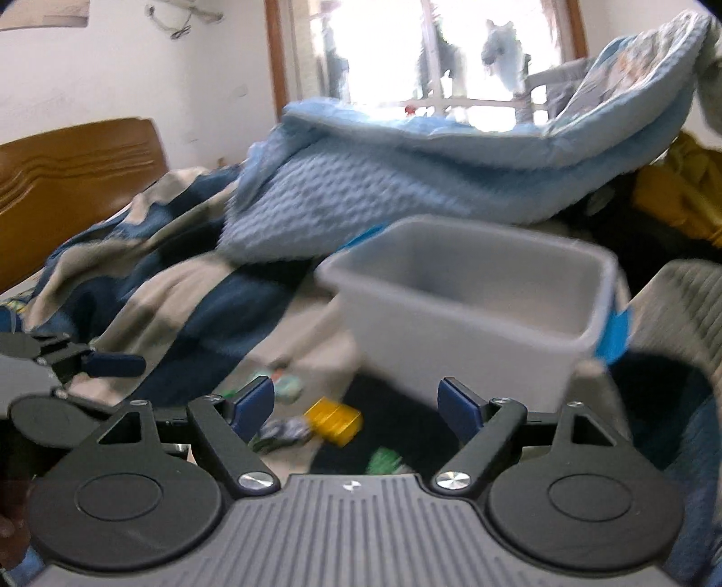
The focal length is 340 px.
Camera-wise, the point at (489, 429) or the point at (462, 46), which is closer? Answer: point at (489, 429)
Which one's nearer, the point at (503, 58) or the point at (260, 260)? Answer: point at (260, 260)
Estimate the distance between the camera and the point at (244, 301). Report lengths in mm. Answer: 501
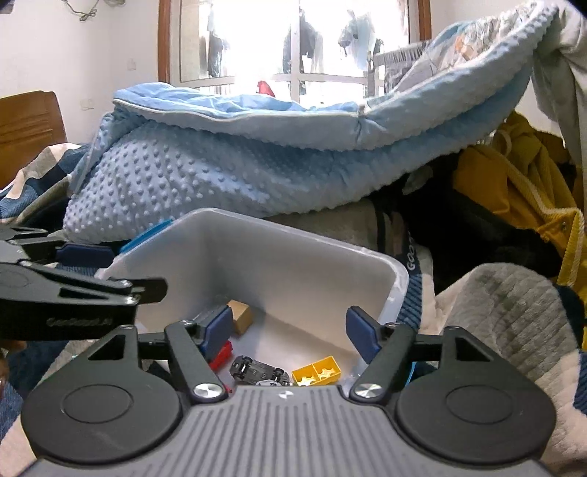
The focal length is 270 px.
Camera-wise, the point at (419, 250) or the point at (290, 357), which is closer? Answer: point at (290, 357)
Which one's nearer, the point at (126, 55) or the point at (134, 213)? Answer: point at (134, 213)
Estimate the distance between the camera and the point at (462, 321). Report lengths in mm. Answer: 211
